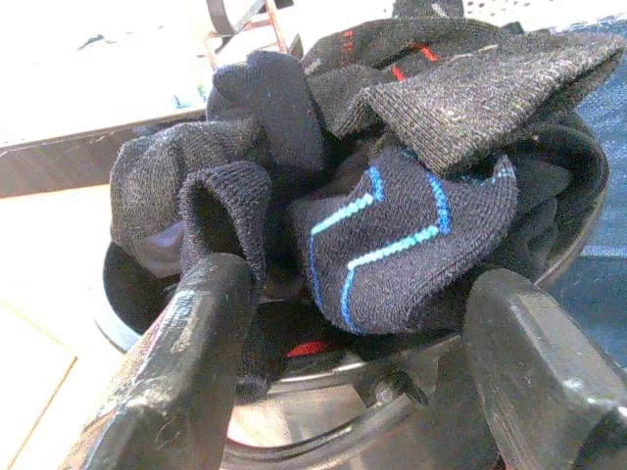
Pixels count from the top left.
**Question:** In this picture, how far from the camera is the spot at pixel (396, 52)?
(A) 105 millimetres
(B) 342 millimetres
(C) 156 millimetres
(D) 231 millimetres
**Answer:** C

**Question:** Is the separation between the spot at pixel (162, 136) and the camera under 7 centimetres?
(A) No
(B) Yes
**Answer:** A

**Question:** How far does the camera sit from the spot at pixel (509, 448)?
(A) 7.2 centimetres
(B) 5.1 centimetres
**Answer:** A

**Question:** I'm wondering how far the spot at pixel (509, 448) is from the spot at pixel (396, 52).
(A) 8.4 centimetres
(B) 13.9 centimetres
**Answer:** B

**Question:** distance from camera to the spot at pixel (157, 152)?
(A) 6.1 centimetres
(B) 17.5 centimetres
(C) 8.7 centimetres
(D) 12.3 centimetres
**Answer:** D

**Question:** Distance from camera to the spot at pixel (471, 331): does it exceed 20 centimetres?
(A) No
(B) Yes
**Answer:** A

